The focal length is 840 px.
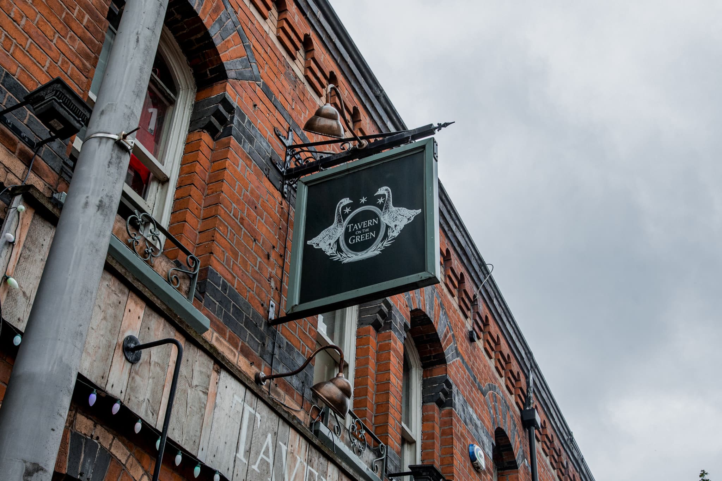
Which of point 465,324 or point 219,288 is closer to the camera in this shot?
point 219,288

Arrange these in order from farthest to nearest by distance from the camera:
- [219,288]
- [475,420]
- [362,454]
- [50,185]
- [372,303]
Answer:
[475,420]
[372,303]
[362,454]
[219,288]
[50,185]

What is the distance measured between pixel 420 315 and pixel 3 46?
6784mm

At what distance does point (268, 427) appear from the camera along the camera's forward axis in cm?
589

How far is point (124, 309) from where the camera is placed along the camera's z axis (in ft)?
15.6

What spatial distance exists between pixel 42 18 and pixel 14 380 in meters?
2.98

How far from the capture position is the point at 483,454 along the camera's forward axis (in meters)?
11.3

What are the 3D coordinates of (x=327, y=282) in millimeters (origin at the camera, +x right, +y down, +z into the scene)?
(-265, 330, 6617)

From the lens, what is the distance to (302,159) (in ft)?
26.0

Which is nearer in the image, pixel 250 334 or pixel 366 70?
pixel 250 334

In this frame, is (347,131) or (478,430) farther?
(478,430)

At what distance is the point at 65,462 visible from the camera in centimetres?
423

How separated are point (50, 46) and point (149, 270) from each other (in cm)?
148

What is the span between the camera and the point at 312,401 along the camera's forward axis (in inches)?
281

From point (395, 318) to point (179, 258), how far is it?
393 centimetres

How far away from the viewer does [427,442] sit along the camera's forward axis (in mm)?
10242

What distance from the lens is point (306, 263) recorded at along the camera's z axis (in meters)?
6.84

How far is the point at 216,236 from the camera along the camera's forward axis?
634 centimetres

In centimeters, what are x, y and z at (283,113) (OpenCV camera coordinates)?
(-73, -120, 796)

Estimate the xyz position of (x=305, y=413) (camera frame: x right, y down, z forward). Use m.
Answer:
(-0.46, 1.42, 6.92)

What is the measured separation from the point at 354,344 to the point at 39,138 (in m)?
4.95

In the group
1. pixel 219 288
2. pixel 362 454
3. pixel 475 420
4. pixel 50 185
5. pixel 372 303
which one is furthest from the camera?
pixel 475 420

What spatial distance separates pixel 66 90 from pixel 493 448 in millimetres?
9800
